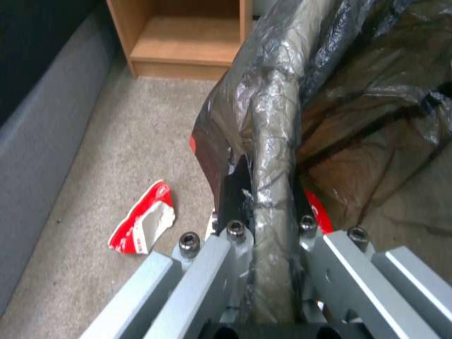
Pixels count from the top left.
### Check whether the torn red-and-white wrapper seen at 151,215 measures more than 0.2 meters from side to side. (Y/N)
N.

### Depth to the torn red-and-white wrapper seen at 151,215, please. Report lengths in meters. Number only.
0.503

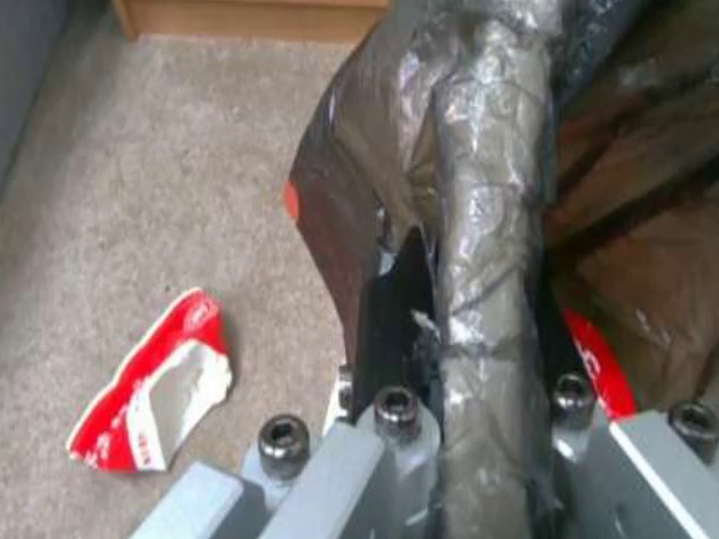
### Depth to the torn red-and-white wrapper seen at 172,379, please. Report lengths in meters. Number only.
0.498

